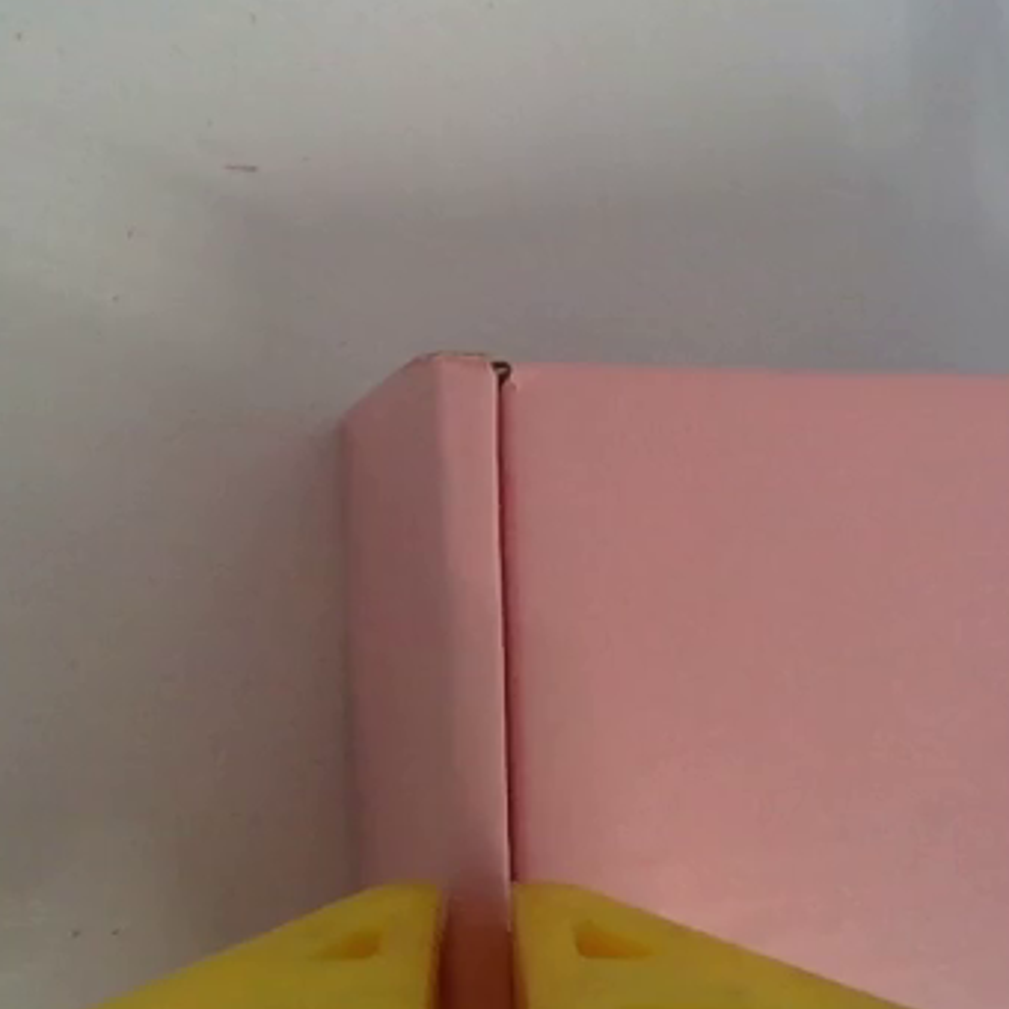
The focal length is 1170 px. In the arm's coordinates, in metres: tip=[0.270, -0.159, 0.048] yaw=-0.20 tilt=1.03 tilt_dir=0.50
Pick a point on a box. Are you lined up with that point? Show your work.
Box: at (989, 698)
Spot straight below the gripper: (471, 931)
Gap right in the picture ≈ 0.075 m
Gap up in the picture ≈ 0.016 m
Picture right, in the arm's axes = (cos(yaw), sin(yaw)) = (cos(-0.20), sin(-0.20)) = (0.980, -0.199)
Picture up, in the arm's axes = (-sin(yaw), cos(yaw)) = (0.199, 0.980)
Move = gap right × picture right + gap up × picture up = 0.075 × (0.980, -0.199) + 0.016 × (0.199, 0.980) = (0.077, 0.001) m
Goal = tip + move = (0.270, -0.159) + (0.077, 0.001) = (0.347, -0.158) m
Distance to move = √(0.077² + 0.001²) = 0.077 m
Lined up (within 0.02 m)? 0.077 ≥ 0.02, so no
